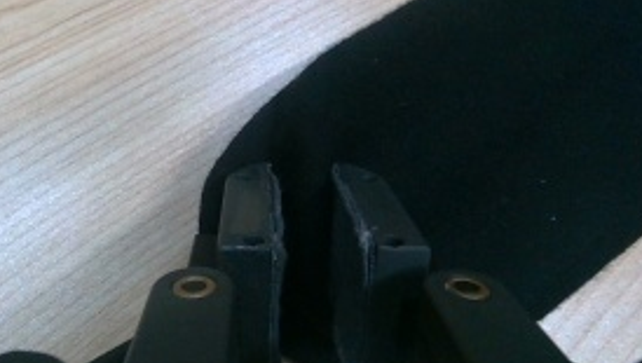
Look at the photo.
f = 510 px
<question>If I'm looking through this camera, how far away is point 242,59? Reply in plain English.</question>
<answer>The estimated depth of point 242,59 from the camera is 13.0 cm.</answer>
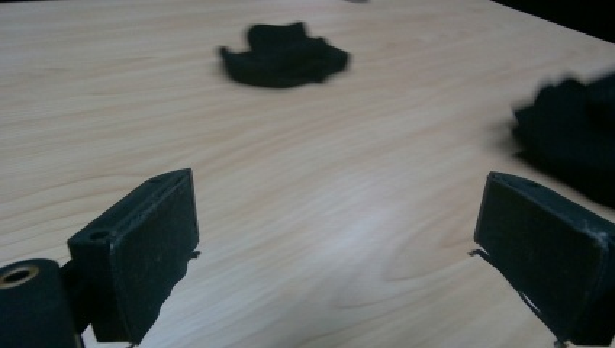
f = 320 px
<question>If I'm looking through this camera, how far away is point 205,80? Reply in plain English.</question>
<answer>The estimated depth of point 205,80 from the camera is 27.2 cm.</answer>
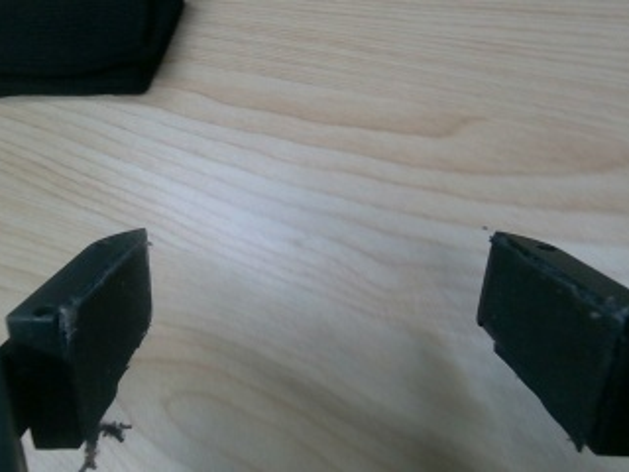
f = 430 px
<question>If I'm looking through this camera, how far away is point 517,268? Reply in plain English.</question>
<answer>The estimated depth of point 517,268 from the camera is 8.7 cm.</answer>
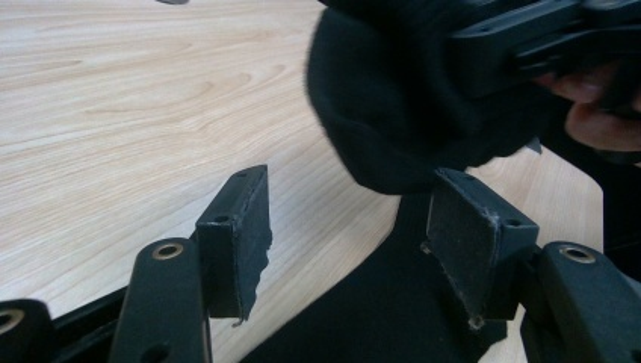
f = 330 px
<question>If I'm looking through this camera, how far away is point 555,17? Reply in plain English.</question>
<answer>The estimated depth of point 555,17 from the camera is 10.5 cm.</answer>
